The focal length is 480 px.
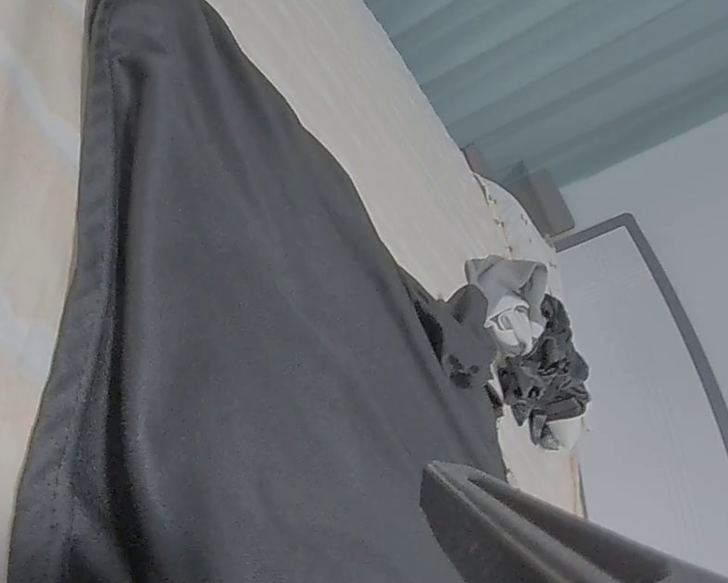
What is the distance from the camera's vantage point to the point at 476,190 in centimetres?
143.6

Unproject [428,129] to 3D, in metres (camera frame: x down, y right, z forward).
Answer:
(-0.349, 0.153, 1.054)

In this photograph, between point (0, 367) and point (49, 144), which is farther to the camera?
point (49, 144)

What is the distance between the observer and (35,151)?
13.0 cm

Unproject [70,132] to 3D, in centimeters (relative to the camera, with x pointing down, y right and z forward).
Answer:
(-5.9, -10.6, 14.8)

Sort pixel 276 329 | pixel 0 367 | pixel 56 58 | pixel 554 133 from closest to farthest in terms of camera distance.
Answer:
pixel 0 367, pixel 56 58, pixel 276 329, pixel 554 133

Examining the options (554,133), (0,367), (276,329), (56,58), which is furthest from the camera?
(554,133)

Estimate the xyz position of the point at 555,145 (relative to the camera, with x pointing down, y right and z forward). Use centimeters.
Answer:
(-55.1, 77.9, 189.5)

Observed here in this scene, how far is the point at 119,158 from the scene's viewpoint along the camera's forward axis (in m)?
0.162

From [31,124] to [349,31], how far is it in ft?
2.364

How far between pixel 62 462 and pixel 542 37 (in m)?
1.859

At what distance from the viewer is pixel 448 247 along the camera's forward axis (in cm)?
72.0

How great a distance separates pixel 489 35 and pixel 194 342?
1718 mm

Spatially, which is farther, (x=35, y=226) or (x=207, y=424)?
(x=207, y=424)

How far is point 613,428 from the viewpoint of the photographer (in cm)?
134.4

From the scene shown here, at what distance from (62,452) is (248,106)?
8.59 inches

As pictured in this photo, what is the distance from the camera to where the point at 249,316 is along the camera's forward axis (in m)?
0.199

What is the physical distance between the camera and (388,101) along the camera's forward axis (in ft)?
2.496

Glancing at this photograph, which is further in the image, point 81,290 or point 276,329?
point 276,329

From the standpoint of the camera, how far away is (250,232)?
0.218 metres

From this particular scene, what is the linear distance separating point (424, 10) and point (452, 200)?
0.927 meters

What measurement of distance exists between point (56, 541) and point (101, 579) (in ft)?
0.056

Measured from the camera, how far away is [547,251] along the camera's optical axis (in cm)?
166.8
